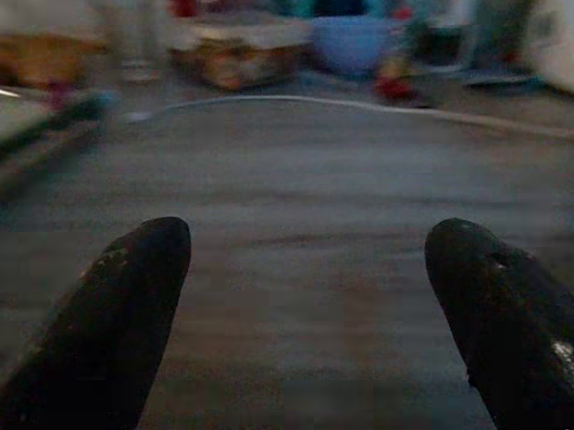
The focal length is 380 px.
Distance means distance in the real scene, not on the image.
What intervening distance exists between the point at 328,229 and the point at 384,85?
0.311 metres

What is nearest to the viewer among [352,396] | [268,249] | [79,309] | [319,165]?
[79,309]

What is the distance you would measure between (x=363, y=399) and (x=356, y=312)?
3.6 cm

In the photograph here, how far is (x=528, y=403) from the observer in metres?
0.061

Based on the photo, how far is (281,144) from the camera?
0.296 meters

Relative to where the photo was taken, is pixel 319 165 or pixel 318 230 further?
pixel 319 165

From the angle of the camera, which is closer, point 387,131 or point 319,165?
point 319,165

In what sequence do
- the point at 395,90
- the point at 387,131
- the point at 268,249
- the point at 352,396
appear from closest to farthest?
the point at 352,396 < the point at 268,249 < the point at 387,131 < the point at 395,90

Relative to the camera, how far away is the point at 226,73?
0.440 meters

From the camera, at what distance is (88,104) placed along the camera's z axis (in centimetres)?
35.1

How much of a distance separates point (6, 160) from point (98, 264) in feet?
0.795

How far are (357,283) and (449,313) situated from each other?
0.252 ft

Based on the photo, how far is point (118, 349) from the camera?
64 mm

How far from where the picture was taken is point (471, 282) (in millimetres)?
77

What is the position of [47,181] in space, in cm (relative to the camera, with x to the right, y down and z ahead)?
(-15.3, -2.1, 24.0)

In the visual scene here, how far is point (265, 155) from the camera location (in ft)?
0.906

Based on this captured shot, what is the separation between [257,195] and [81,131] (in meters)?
0.179

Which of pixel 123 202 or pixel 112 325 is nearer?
pixel 112 325

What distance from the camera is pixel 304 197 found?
22.6 cm

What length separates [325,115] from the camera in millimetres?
358

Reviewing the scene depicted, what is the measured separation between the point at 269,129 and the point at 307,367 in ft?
0.754

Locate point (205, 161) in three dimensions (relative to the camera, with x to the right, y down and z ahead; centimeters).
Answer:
(-5.8, -3.8, 26.7)

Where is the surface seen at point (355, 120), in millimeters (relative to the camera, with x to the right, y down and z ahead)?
(63, -87, 347)
